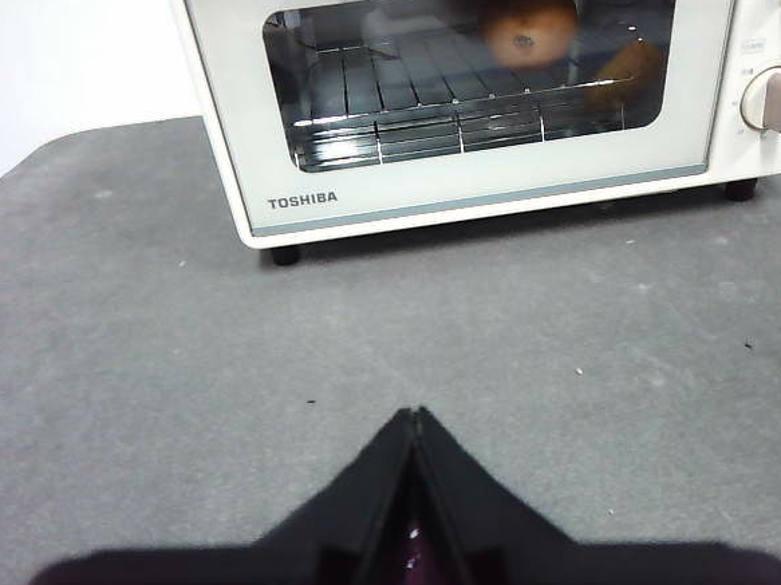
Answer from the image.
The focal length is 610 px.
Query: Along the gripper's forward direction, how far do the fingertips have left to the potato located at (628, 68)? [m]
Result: 0.272
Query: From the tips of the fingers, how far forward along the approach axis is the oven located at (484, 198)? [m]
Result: 0.283
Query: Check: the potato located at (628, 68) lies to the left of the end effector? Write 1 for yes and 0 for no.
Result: 0
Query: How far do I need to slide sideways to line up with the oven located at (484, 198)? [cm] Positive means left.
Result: -4.5
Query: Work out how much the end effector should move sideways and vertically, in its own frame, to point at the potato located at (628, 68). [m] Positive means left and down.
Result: -0.124, -0.075
